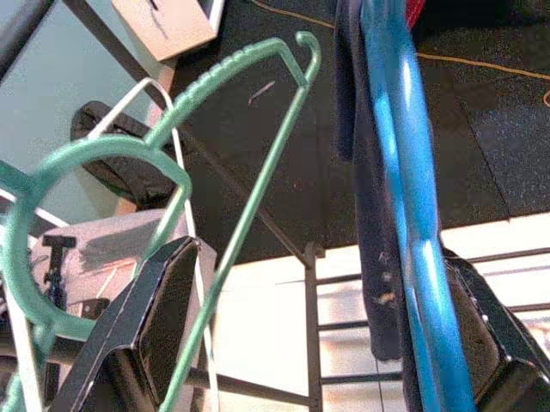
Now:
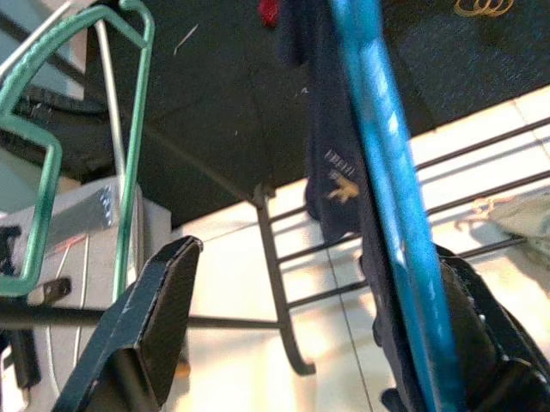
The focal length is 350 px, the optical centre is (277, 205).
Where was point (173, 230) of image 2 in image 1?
[215, 271]
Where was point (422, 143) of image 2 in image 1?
[492, 232]
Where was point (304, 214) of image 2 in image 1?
[352, 283]
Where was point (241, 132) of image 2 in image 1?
[300, 186]
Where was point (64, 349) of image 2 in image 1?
hidden
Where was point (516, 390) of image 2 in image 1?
on the gripper
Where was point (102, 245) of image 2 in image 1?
hidden
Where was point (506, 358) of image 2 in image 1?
on the gripper
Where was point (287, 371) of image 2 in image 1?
out of view
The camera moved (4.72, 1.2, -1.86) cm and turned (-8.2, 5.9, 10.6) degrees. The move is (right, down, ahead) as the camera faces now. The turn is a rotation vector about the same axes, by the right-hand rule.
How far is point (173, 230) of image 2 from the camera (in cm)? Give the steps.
Match in image 1: (215, 271)
Lens distortion: small
With the camera's turn undone = (215, 271) rotated by (8.2, -5.9, -10.6) degrees = (187, 235)
Disparity in x = 187 - 173 = 14 px
Pixels from centre = 187 - 277 = -90 px
Depth = (focal length · move right - pixels from centre · move ahead) / disparity = (350 · 4.72 - (-90) · (-1.86)) / 14 = (1652 - 167.4) / 14 = 1484.6 / 14 = 106.0 cm
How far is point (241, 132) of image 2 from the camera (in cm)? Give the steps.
Match in image 1: (300, 186)
Lens distortion: small
With the camera's turn undone = (300, 186) rotated by (8.2, -5.9, -10.6) degrees = (256, 135)
Disparity in x = 256 - 241 = 15 px
Pixels from centre = 256 - 277 = -21 px
Depth = (focal length · move right - pixels from centre · move ahead) / disparity = (350 · 4.72 - (-21) · (-1.86)) / 15 = (1652 - 39.06) / 15 = 1612.94 / 15 = 107.5 cm
